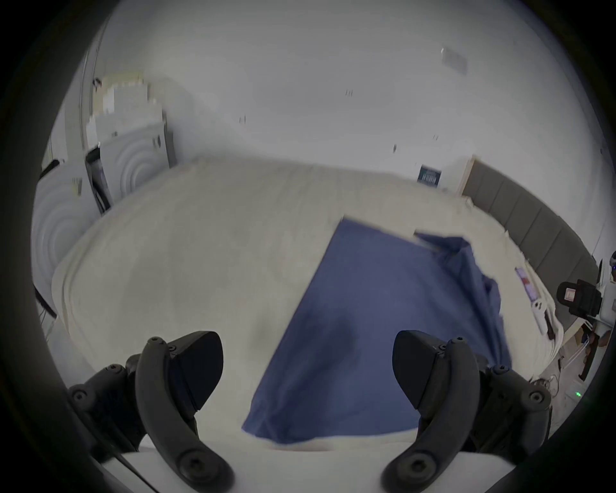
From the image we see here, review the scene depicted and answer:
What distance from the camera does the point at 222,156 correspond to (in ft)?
3.541

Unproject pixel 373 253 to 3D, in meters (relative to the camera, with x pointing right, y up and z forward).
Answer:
(0.152, -0.016, 0.408)

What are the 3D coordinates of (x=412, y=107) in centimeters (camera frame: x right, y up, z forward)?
(62.7, 84.5, 76.8)

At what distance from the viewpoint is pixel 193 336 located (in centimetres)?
7.5

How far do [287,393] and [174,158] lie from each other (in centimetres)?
163.9

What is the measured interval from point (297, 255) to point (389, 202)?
478 millimetres

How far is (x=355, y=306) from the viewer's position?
30.4cm

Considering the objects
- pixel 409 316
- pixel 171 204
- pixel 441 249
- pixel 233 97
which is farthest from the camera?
pixel 233 97

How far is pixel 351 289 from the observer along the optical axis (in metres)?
0.329

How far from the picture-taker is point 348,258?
390mm

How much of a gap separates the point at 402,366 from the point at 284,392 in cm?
18.9

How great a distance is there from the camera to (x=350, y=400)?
18.3 cm

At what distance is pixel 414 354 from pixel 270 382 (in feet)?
0.686

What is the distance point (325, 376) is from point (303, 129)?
1.158 meters

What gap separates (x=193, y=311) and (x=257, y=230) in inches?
9.61

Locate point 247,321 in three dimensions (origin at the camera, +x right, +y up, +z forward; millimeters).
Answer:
(-97, -119, 264)

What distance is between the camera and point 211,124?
934 millimetres

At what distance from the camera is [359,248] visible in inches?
16.43

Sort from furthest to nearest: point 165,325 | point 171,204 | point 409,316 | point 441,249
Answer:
point 171,204
point 441,249
point 409,316
point 165,325

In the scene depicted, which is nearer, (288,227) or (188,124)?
(288,227)

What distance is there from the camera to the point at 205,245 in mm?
383

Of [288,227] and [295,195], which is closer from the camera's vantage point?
[288,227]

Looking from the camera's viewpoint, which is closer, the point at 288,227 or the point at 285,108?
the point at 288,227
